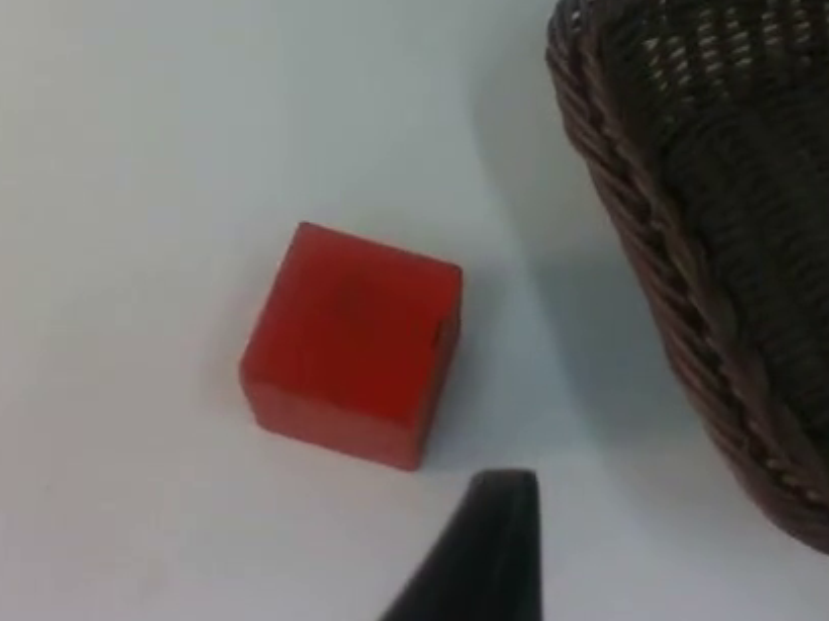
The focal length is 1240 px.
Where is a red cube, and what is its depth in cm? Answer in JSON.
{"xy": [350, 350], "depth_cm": 33.5}
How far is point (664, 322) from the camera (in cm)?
33.4
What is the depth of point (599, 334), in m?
0.396
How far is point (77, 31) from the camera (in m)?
0.427
